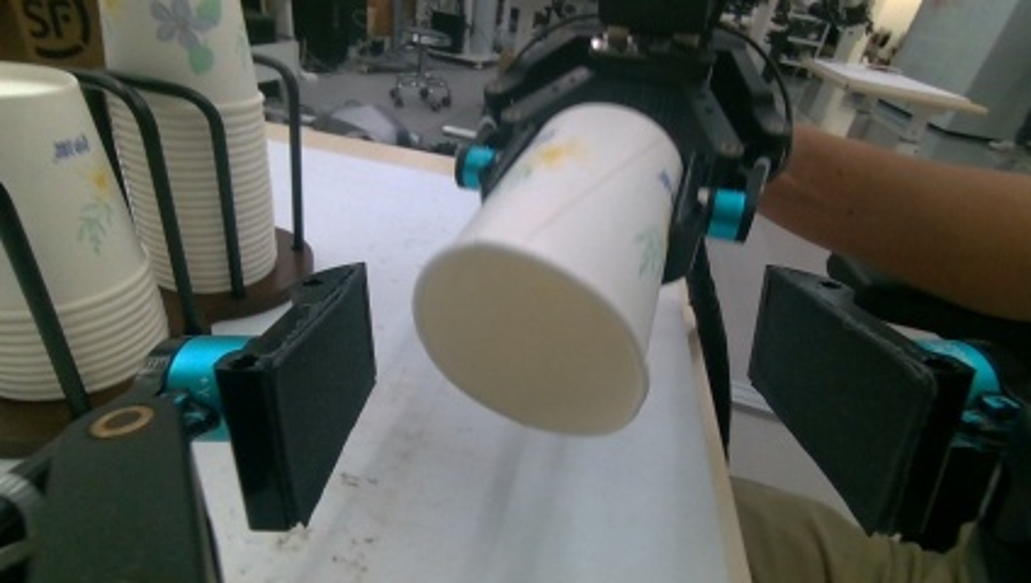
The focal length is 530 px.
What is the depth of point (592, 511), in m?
0.232
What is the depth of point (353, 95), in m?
3.348
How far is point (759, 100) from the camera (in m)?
0.186
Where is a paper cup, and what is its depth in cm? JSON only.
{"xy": [538, 292], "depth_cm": 11.7}
